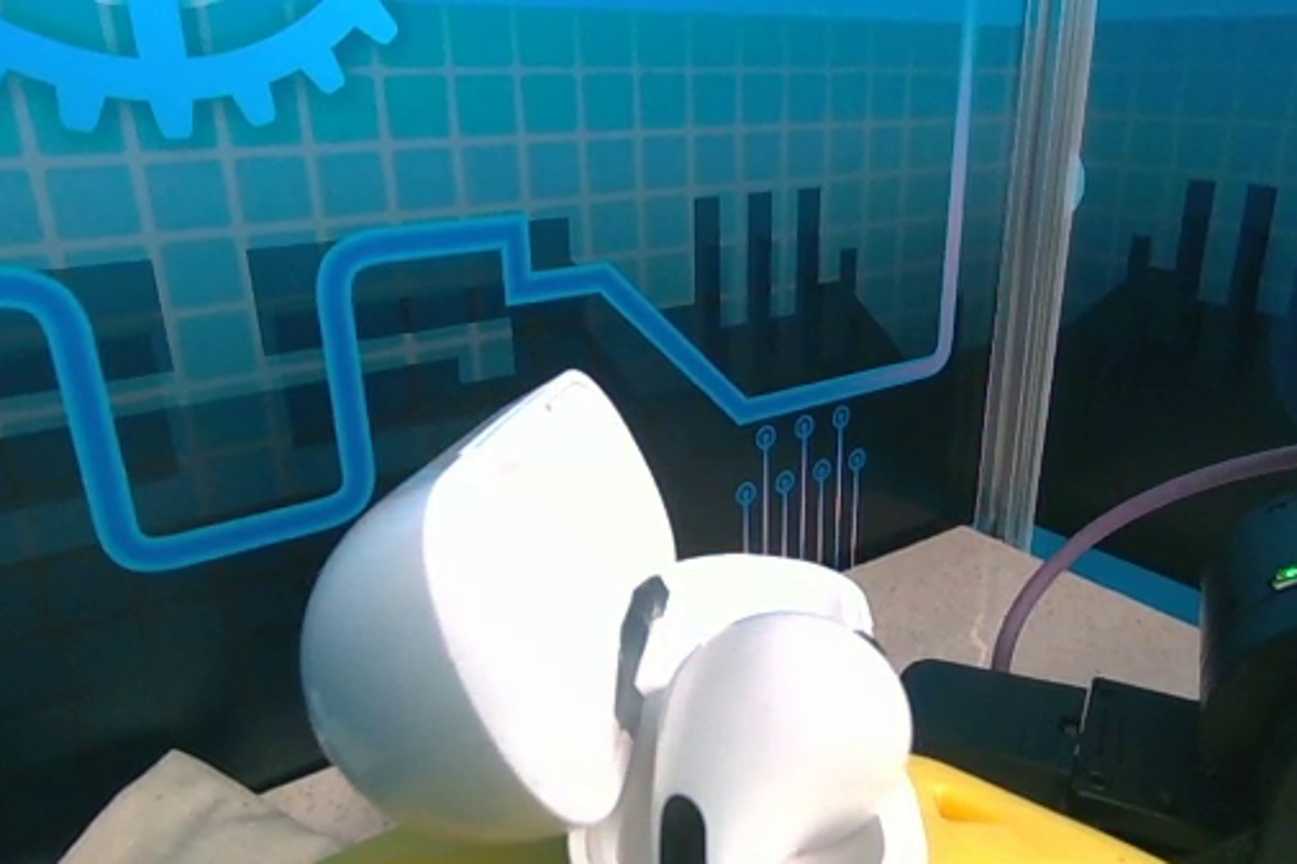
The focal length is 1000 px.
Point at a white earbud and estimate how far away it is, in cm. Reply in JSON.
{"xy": [785, 737], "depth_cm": 5.5}
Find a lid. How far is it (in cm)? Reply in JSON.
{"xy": [472, 598], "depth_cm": 5.0}
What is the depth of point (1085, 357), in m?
0.81
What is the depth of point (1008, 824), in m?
0.07
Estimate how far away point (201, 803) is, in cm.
47.5
